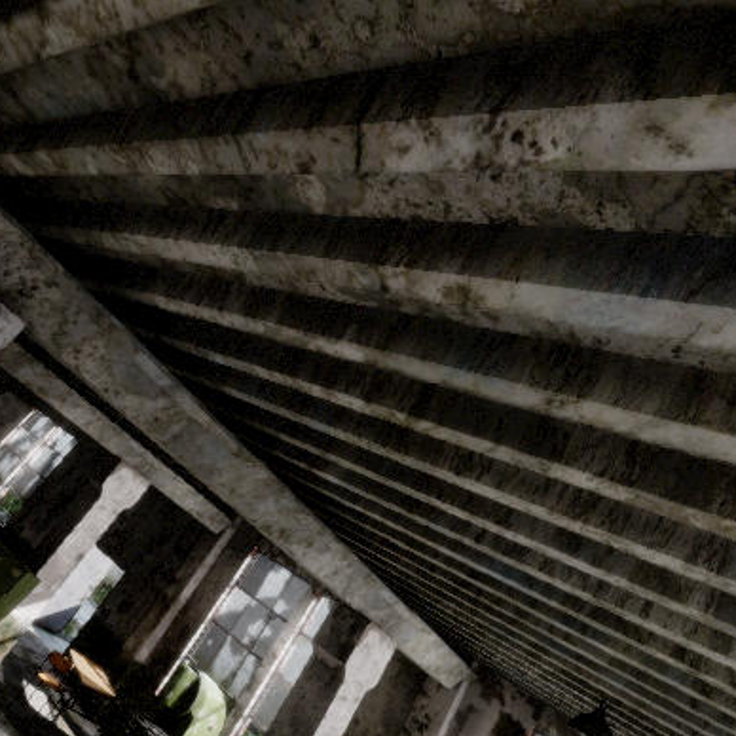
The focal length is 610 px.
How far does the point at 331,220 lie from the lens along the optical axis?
221 cm

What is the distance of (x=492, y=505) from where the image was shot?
3.61 m

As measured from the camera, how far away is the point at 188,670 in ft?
32.1

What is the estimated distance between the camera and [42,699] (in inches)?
437

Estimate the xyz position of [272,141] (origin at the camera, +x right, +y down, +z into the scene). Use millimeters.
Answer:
(-287, -679, 1767)

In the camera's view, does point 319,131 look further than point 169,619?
No

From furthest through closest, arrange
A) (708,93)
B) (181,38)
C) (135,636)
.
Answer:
(135,636)
(181,38)
(708,93)

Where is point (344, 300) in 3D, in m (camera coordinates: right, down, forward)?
(-0.11, -0.31, 2.72)

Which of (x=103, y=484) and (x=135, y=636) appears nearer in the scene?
(x=103, y=484)

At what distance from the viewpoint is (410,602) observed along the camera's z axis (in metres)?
8.52

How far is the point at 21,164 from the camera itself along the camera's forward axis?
3.14 m

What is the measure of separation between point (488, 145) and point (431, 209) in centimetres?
55

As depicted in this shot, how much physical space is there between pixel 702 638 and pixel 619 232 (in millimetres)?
2664

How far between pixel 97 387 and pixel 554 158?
149 inches

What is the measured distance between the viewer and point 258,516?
5.64 metres

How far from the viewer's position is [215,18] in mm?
1717

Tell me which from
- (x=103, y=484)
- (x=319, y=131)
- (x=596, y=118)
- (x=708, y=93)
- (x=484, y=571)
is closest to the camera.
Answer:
(x=708, y=93)

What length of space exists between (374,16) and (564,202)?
2.19ft

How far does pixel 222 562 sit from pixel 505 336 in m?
12.1

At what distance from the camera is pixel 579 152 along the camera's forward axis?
123 cm

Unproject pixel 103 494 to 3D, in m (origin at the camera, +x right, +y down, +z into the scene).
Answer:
(-4.73, 2.22, 10.85)

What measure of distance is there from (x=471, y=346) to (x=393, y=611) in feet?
20.0

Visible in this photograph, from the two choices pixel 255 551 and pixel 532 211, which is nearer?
pixel 532 211
